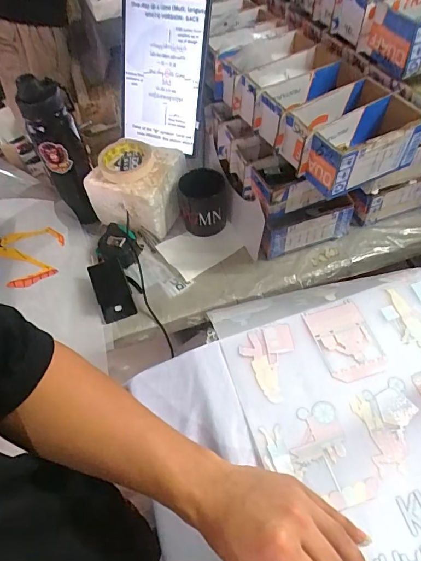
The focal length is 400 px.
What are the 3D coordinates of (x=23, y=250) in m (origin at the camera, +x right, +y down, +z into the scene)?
(-0.284, -0.046, 0.598)

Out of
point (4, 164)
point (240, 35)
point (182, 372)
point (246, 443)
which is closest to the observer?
point (246, 443)

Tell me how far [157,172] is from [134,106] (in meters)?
0.187

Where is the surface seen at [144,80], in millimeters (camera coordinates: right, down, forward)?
(-120, -365, 720)

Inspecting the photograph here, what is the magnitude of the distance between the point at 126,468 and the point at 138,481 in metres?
0.016

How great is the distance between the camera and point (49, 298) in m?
0.596

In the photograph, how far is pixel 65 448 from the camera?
0.324 meters

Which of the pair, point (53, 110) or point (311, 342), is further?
point (53, 110)

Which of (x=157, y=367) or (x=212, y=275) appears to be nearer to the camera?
(x=157, y=367)

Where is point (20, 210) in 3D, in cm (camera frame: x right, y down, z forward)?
(-32.9, -12.2, 68.3)

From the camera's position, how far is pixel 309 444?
39.6 centimetres

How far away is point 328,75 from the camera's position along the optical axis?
64.4 centimetres

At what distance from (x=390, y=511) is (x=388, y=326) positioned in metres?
0.194

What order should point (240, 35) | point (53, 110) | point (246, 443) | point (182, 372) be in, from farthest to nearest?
point (240, 35)
point (53, 110)
point (182, 372)
point (246, 443)

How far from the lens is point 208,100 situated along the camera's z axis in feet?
2.363

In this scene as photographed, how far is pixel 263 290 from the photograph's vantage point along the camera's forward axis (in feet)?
2.218

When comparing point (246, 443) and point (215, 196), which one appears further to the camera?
point (215, 196)

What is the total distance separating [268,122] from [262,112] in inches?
0.75

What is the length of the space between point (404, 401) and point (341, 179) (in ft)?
0.935

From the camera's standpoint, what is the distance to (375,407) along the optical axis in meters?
0.411

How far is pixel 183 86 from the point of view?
685mm

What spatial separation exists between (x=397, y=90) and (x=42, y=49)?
110.6 cm

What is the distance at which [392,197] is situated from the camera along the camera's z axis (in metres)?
0.709
